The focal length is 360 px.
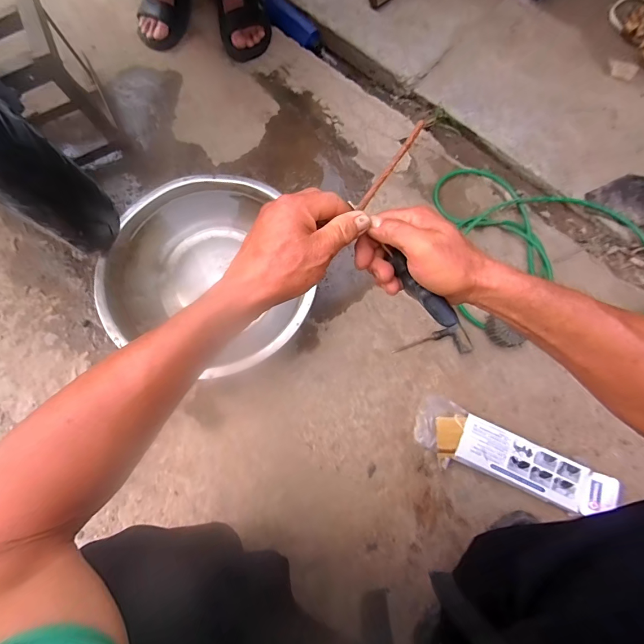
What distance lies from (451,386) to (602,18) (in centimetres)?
100.5

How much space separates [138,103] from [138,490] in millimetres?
834

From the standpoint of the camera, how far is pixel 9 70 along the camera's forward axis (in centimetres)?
56.9

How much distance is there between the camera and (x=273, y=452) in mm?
637

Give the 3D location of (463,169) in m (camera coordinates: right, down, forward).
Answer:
(0.313, -0.342, 0.797)

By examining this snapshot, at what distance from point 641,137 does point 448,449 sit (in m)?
0.86

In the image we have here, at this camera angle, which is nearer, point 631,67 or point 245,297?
point 245,297

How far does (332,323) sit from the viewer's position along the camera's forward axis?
697mm

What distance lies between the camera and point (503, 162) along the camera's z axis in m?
0.83

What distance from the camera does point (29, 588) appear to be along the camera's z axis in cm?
18.3

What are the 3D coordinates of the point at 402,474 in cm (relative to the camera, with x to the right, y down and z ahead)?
(14.1, 26.9, 64.4)

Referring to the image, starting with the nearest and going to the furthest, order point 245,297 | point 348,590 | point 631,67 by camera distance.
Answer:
point 245,297
point 348,590
point 631,67

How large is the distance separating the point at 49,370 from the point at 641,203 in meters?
1.27

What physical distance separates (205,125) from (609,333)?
0.85m

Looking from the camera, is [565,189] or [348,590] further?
[565,189]

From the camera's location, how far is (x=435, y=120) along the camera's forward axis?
2.706ft

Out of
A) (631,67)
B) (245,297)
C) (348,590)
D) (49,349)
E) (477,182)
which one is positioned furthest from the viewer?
(631,67)

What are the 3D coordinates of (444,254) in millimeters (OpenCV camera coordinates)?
(100, -56, 296)

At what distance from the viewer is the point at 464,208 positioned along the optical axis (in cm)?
78.9

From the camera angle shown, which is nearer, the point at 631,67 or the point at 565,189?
the point at 565,189

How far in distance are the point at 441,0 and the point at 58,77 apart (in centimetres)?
94.8

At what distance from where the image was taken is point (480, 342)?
684mm

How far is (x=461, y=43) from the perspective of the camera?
0.88 m
